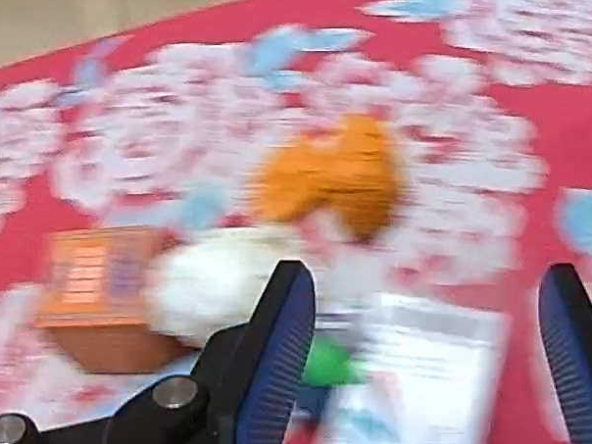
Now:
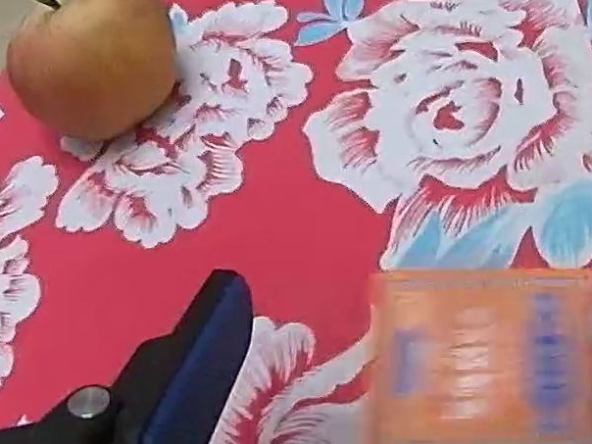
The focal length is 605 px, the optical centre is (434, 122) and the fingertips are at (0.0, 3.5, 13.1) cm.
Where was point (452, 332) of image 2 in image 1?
[78, 260]
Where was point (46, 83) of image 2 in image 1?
out of view
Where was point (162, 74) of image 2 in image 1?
out of view
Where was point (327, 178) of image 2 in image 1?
[64, 196]
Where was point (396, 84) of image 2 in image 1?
[108, 131]
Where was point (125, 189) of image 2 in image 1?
out of view
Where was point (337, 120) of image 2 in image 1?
[74, 159]
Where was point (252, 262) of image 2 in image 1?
[21, 251]
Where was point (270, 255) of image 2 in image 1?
[30, 246]
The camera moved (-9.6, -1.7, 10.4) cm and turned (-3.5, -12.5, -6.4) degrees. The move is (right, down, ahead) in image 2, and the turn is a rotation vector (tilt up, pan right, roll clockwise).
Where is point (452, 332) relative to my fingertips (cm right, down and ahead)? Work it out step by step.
In image 1: (78, 260)
Lens distortion: too large to triangulate
Depth by eye: about 11.9 cm
Right of the camera: about 0.4 cm
Down from the camera: about 4.3 cm
Offset = (right, down, depth) - fingertips = (0.4, 4.3, 11.9) - (0.0, 3.5, 13.1) = (0.4, 0.8, -1.2) cm
Is that point where the fingertips would close? yes
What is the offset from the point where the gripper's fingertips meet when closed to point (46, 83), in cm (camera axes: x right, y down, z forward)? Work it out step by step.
In image 1: out of view, so can't triangulate
Depth by eye: about 18.8 cm
Right of the camera: about -14.2 cm
Down from the camera: about -1.4 cm
Offset = (right, down, depth) - fingertips = (-14.2, -1.4, 18.8) - (0.0, 3.5, 13.1) = (-14.2, -4.9, 5.7) cm
Is that point where the fingertips would close? no
